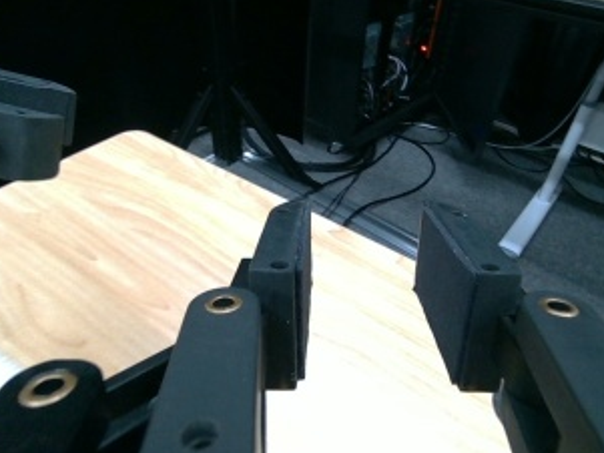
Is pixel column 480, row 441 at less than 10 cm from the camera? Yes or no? no
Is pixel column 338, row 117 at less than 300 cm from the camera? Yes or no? yes
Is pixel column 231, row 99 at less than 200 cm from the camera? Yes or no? yes
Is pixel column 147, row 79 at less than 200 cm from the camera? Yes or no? yes
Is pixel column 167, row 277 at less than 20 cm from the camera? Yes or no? no
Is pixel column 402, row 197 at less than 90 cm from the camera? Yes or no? no
